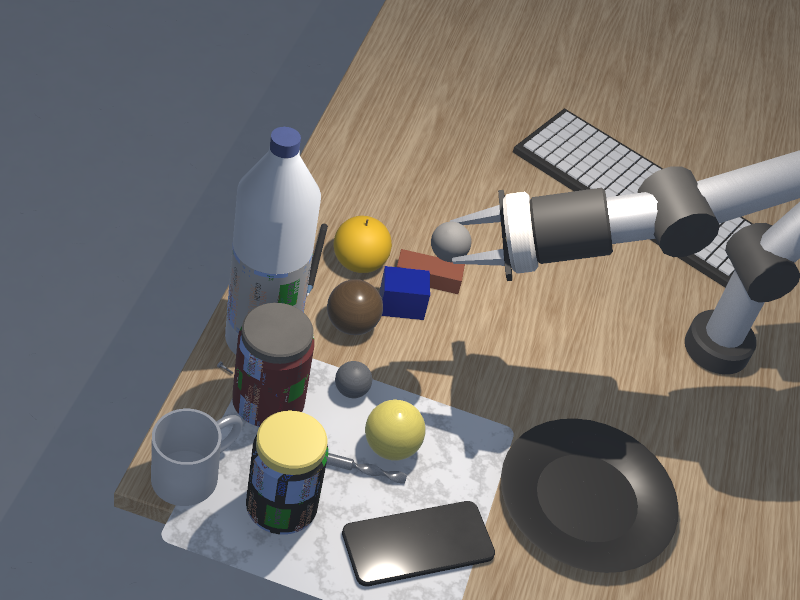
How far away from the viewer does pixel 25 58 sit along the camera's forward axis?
3.037 metres

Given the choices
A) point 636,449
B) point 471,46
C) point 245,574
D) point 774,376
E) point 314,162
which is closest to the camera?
point 636,449

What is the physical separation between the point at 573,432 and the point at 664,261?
34.7cm

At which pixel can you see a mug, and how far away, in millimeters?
(189, 445), 1362 millimeters

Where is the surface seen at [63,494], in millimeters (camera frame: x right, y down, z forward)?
(-600, 347, 2258)

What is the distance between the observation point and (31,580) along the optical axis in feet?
7.014

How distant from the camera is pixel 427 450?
1.425 meters

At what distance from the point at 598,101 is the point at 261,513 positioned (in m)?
0.913

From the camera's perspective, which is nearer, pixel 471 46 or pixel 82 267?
pixel 471 46

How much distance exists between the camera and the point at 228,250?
271.9 cm

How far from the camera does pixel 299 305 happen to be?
1423mm

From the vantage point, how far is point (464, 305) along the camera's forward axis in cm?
158.4

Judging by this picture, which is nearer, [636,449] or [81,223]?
[636,449]

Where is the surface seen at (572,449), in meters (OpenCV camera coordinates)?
(0.198, 0.171, 1.450)

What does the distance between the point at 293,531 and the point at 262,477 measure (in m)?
0.092

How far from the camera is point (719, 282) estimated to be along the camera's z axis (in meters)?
1.678

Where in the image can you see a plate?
(589, 495)

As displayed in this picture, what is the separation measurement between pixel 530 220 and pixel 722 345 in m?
0.403

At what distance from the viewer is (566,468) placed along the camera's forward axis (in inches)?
56.44
